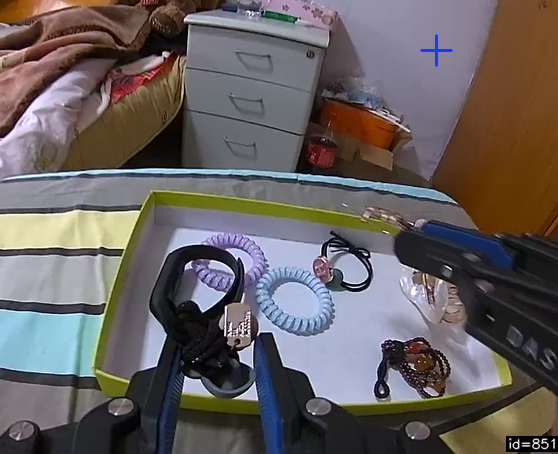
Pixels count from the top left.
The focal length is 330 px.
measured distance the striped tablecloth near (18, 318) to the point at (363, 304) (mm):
248
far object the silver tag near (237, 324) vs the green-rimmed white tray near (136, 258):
green-rimmed white tray
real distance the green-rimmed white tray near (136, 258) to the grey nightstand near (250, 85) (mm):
812
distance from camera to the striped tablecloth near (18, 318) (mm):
161
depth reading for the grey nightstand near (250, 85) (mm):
894
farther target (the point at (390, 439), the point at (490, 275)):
point at (490, 275)
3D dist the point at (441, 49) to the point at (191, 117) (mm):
1025
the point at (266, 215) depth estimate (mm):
260
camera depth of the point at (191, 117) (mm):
980
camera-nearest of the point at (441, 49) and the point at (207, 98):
point at (207, 98)
